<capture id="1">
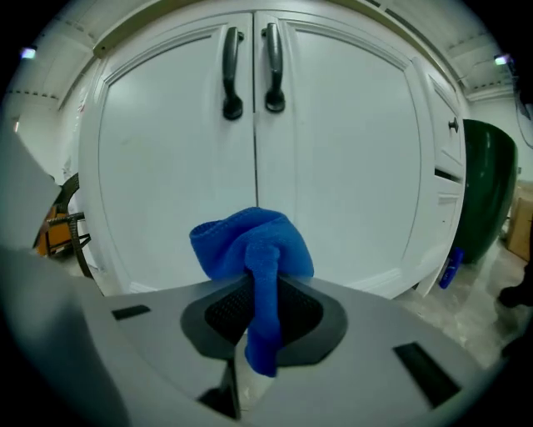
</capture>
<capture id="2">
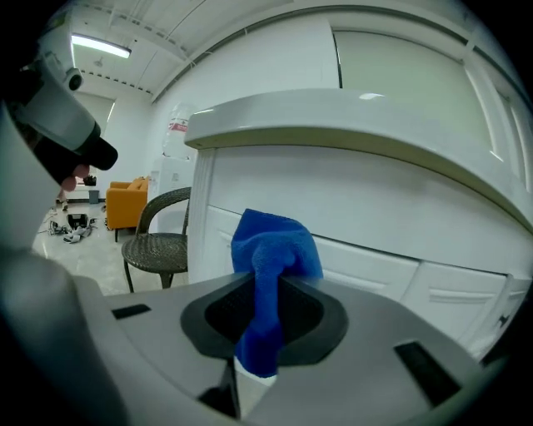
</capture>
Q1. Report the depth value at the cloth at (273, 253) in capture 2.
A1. 10.0 centimeters.

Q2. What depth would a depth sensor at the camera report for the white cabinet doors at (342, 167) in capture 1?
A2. 11.3 centimeters.

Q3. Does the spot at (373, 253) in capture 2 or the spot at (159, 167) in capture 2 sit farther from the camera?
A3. The spot at (159, 167) in capture 2.

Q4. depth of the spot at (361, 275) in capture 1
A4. 15.8 centimeters.

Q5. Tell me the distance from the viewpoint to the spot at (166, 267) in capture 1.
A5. 14.2 centimeters.

